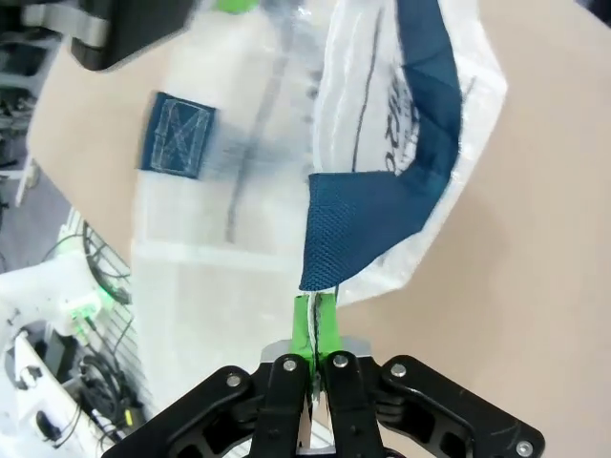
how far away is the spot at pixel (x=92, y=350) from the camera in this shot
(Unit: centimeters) 64.6 centimeters
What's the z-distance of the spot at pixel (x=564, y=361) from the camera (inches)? 11.8 inches
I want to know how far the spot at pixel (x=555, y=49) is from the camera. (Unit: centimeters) 26.6 centimeters
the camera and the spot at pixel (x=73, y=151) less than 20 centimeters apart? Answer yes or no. no
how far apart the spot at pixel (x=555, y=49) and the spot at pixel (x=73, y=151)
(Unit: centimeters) 69.2 centimeters
